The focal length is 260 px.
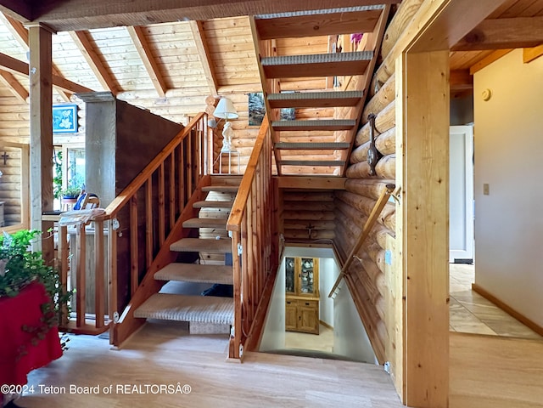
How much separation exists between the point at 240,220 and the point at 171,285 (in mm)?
1587

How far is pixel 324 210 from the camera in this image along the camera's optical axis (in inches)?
196

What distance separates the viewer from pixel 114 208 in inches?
74.6

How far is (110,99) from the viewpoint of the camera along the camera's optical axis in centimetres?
205

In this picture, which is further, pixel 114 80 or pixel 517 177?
pixel 114 80

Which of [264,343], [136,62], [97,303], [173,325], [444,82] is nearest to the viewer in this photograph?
[444,82]

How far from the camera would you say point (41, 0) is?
1.76 meters

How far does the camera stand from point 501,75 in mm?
2633

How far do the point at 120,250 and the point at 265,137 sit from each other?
64.1 inches

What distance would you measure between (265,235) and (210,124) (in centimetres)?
301

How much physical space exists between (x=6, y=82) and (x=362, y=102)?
23.7 ft

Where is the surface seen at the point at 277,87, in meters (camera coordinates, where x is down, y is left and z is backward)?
(-1.42, -0.07, -3.16)

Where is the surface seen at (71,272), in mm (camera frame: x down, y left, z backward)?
(583, 1704, -2215)

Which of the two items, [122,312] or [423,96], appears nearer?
[423,96]

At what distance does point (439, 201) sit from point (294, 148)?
5.84 ft

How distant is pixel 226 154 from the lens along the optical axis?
5.66 meters

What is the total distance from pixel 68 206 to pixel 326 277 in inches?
196

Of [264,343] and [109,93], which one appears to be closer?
[109,93]

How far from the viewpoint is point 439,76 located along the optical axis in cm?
140

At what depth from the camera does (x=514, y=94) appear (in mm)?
2475

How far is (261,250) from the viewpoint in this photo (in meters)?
2.63

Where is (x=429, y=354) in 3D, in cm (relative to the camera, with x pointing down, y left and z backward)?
(83, -87, -143)

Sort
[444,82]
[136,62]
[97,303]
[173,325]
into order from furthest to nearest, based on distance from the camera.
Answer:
[136,62] → [173,325] → [97,303] → [444,82]
